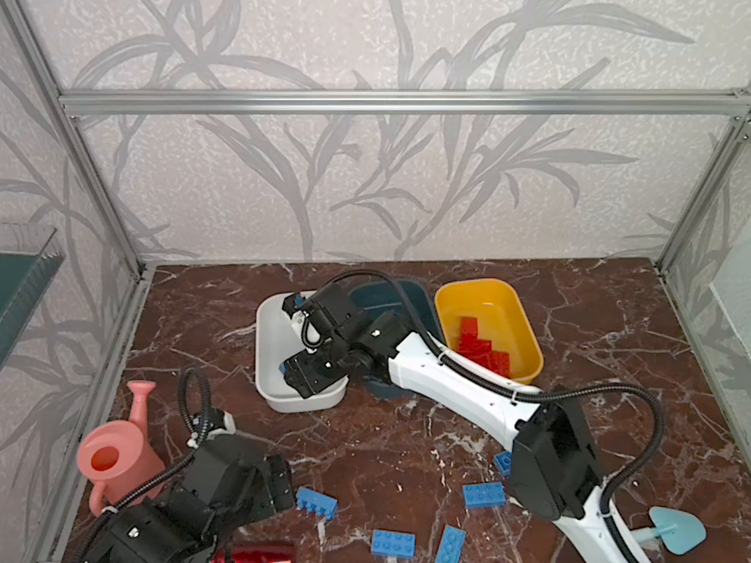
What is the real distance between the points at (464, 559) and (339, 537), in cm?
19.1
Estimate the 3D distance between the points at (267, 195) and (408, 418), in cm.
53.1
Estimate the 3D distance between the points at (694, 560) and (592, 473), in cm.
38.7
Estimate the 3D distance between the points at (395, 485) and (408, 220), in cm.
55.5
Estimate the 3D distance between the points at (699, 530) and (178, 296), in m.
1.040
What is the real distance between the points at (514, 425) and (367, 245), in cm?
73.4
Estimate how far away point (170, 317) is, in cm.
114.2
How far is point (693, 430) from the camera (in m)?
0.979
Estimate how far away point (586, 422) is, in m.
0.604
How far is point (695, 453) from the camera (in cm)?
95.3
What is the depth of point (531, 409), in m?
0.586
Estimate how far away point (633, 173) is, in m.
1.106
